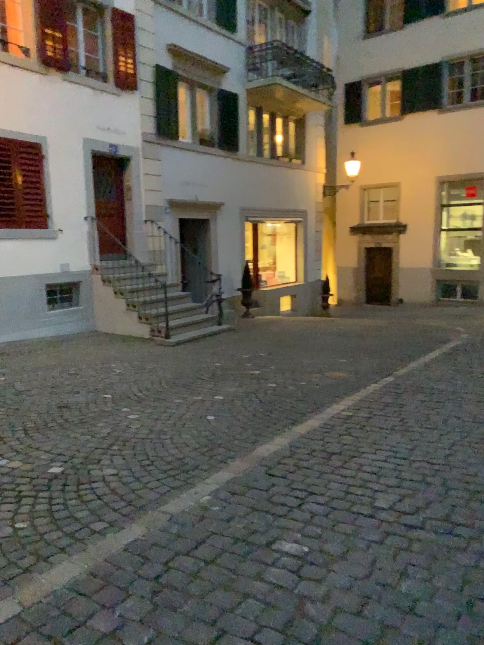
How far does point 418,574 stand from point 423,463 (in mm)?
1394

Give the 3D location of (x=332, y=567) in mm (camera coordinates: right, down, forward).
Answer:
(422, 1156, 2441)

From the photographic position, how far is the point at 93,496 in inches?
126

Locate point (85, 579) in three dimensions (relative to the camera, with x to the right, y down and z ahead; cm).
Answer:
(-69, 118, 237)

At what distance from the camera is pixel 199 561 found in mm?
2498

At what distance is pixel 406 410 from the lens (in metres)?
4.98

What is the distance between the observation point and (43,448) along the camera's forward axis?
13.1 ft

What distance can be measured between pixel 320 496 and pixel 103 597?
56.5 inches

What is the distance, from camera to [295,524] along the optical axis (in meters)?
2.86

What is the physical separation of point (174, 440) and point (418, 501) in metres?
1.95

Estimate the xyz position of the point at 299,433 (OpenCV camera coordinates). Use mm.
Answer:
(492, 984, 4430)

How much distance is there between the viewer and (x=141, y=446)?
4105 millimetres

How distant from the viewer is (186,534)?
2.76 meters

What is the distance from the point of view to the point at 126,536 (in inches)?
108

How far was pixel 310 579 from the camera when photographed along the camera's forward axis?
2.35 m
